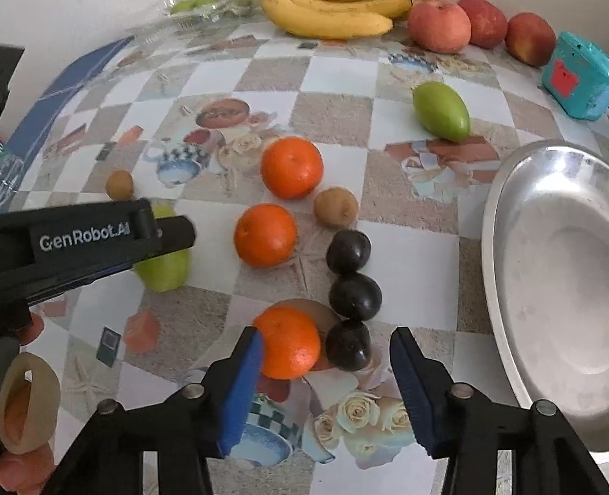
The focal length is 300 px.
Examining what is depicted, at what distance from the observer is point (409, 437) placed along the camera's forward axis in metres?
0.131

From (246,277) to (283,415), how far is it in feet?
0.278

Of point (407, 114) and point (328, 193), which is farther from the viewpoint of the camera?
point (407, 114)

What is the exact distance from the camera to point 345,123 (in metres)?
0.225

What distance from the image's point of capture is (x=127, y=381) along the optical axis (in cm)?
15.8

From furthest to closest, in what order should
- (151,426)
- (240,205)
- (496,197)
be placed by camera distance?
1. (240,205)
2. (496,197)
3. (151,426)

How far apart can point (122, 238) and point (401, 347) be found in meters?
0.104

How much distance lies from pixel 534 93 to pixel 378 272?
29.5 cm

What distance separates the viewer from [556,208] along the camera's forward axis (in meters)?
0.173

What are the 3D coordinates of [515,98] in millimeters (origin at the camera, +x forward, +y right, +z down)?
(227, 218, -160)

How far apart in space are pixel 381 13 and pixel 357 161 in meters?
0.236

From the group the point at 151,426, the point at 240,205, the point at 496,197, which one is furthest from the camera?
the point at 240,205

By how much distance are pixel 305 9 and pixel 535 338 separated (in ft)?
1.289

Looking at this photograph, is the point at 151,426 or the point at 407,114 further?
the point at 407,114

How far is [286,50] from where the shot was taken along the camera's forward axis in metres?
0.282

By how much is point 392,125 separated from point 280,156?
0.105m

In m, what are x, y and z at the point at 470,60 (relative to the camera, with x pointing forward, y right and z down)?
(0.259, 0.187, -0.220)

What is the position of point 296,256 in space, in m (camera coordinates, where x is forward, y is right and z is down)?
(0.183, -0.005, 0.005)

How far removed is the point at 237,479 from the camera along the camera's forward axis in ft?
0.424

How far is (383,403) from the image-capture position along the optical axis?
14.1 centimetres

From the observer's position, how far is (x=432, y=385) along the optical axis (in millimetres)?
77

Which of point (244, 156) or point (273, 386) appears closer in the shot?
point (273, 386)

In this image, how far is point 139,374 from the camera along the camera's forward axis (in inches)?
6.28
